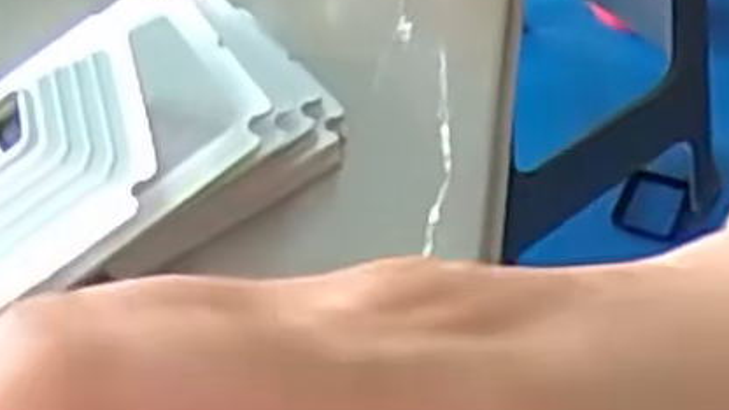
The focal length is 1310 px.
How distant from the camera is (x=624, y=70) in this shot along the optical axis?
133.1 centimetres

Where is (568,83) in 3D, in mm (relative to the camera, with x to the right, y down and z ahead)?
(211, -126, 1340)

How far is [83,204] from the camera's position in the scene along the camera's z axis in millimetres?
295

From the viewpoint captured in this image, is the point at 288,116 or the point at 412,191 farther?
the point at 412,191

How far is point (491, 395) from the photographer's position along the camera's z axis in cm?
14.2

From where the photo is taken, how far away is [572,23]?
1.306m

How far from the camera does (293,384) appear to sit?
13.9 cm

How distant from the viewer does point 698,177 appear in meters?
1.276

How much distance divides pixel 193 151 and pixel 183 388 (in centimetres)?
17.2

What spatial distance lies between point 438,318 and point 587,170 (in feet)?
3.367

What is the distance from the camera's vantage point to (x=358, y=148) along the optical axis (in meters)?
0.370

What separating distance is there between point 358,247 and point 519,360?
230 mm

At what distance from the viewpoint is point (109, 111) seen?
0.303m

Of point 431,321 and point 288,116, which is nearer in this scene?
point 431,321

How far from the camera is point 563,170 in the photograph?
1134 millimetres

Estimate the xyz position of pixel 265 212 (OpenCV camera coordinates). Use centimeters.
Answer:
(-2.4, 0.2, 32.9)

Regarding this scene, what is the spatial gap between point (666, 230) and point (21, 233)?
1.104m

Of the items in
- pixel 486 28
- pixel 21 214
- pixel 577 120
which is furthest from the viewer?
pixel 577 120

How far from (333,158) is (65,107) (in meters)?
0.071

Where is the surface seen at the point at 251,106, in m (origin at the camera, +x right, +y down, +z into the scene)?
(-0.026, -0.023, 0.312)

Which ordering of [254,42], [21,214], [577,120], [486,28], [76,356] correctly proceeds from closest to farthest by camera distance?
1. [76,356]
2. [21,214]
3. [254,42]
4. [486,28]
5. [577,120]

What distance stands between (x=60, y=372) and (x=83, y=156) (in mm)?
162
